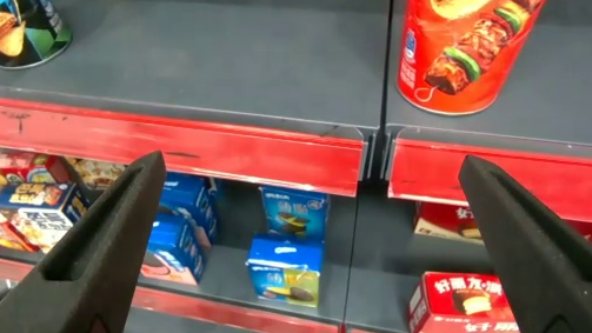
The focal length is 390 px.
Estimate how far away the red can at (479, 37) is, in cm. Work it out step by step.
Physical span ≈ 6.3 cm
Edge pixels: (405, 29), (523, 42)
Span in pixels = sqrt((523 - 405)^2 + (42 - 29)^2) = 119 px
Depth = focal length * physical span / span in pixels = 390 * 6.3 / 119 = 20.6 cm
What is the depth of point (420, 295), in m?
0.480
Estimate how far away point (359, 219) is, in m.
0.629
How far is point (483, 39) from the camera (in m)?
0.205
